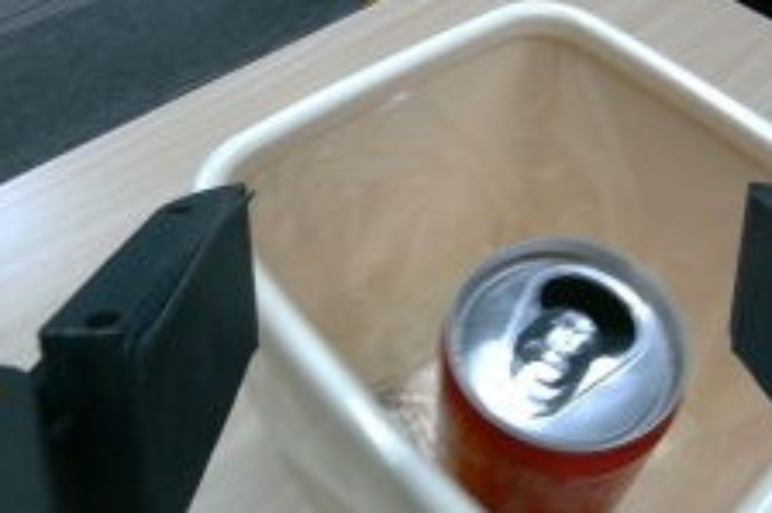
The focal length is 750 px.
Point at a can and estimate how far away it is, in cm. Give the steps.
Position in the image: (566, 352)
Opposite edges: (447, 322), (649, 453)
Span in the image = sqrt((649 - 447)^2 + (453 - 322)^2) = 241 px
Physical span ≈ 5.2 cm
Depth = focal length * physical span / span in the image = 750 * 5.2 / 241 = 16.2 cm
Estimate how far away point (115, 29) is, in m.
1.475
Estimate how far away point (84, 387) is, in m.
0.066
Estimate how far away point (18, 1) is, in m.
1.510
